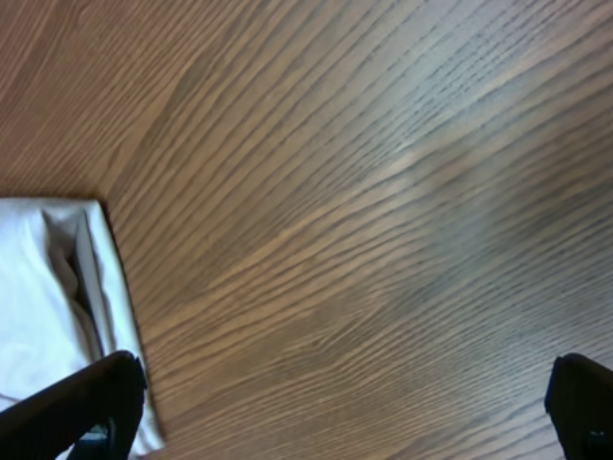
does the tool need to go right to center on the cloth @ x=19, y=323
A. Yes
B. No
B. No
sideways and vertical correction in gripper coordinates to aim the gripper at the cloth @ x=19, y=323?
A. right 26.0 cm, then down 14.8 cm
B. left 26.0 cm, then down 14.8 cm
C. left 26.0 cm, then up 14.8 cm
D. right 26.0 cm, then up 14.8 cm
B. left 26.0 cm, then down 14.8 cm
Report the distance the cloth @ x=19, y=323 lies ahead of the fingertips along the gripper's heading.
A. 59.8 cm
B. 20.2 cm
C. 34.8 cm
B. 20.2 cm
